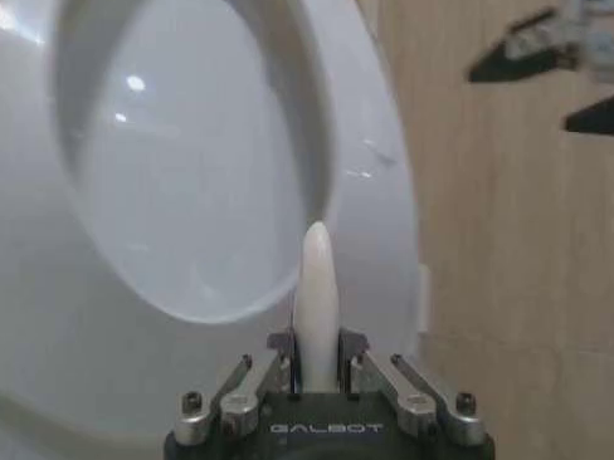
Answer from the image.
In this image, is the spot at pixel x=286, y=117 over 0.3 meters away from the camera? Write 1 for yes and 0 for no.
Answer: 1
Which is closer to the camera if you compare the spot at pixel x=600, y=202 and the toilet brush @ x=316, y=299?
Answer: the toilet brush @ x=316, y=299
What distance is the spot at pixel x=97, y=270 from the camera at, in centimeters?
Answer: ~21.9 centimeters
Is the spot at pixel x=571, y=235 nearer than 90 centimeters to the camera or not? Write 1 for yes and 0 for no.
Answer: 1
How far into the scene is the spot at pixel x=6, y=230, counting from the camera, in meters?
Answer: ~0.199 meters
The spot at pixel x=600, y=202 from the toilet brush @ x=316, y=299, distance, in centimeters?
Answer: ~48.0 centimeters
